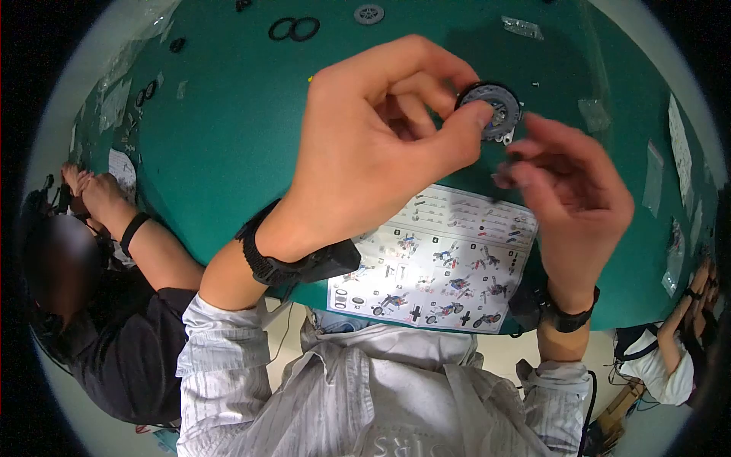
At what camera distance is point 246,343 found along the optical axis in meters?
0.221

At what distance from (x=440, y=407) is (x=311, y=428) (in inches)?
6.47

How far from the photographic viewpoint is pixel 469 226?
0.774 ft

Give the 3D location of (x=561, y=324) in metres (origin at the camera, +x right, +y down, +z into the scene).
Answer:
(0.187, 0.083, 0.176)

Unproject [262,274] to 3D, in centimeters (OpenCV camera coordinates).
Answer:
(-8.9, 2.3, 16.2)

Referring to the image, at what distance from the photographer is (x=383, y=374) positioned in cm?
30.7

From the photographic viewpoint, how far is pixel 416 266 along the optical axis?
25.1 centimetres

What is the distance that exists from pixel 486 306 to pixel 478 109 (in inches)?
9.47

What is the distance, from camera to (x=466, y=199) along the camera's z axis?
0.229 m

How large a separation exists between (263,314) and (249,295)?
542 mm

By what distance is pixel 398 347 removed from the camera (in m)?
0.363

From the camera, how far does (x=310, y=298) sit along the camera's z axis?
280mm

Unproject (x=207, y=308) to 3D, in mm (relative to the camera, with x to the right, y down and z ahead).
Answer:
(-197, 75, 208)

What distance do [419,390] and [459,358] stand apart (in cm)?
15.6

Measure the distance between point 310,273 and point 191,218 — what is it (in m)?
0.220

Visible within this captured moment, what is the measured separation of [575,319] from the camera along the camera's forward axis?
0.162 metres

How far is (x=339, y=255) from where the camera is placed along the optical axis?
0.669ft
